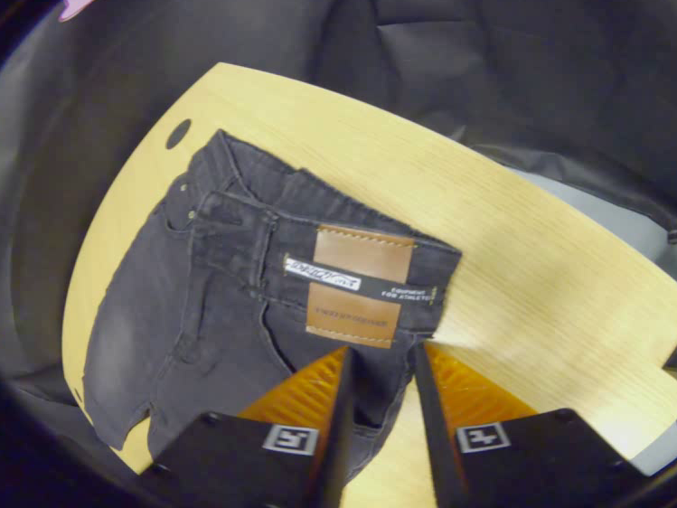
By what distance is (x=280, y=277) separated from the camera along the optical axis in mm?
161

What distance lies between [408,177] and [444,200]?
29 millimetres

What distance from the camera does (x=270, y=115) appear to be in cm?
25.0

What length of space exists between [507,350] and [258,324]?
14.2 centimetres

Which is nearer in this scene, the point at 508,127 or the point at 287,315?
the point at 287,315

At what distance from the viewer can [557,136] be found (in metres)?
0.606

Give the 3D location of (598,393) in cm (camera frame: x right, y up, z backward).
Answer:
(13.4, -9.3, -9.1)

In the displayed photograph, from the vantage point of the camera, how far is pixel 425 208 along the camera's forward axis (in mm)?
158

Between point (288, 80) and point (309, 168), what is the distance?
15.5cm

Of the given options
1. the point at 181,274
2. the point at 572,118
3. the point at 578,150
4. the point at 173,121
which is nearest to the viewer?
the point at 181,274

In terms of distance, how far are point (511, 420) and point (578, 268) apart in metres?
0.104

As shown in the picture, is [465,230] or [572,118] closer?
[465,230]

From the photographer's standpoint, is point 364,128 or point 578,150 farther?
point 578,150

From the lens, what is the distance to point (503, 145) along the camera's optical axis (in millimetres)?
734

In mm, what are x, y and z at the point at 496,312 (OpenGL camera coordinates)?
(79, -36, -129)

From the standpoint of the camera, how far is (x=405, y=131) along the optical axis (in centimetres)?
17.7

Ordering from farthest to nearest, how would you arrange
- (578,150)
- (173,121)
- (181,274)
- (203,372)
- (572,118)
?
(578,150), (572,118), (173,121), (181,274), (203,372)

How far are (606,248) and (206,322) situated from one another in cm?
25.6

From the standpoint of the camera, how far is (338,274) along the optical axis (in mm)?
145

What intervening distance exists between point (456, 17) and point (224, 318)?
762 mm

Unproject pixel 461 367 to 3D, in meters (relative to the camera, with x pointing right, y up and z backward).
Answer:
(0.052, -0.059, -0.112)

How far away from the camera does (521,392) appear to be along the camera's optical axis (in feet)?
0.369

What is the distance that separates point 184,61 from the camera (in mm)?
353
